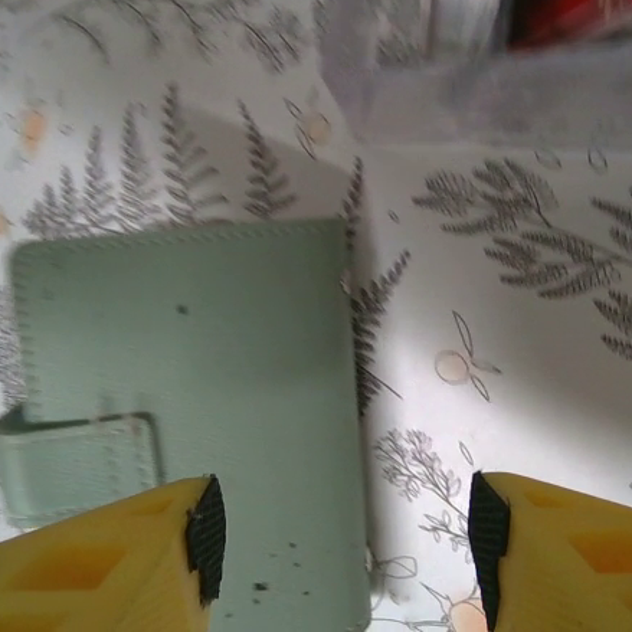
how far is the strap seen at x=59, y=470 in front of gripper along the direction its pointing Around 1.0 in to go.
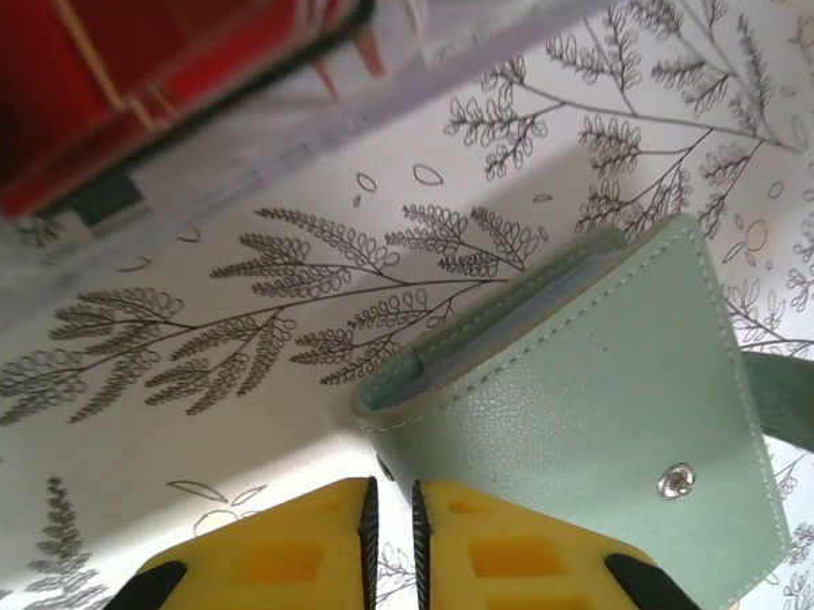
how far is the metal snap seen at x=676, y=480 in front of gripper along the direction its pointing Around 0.6 in to go.
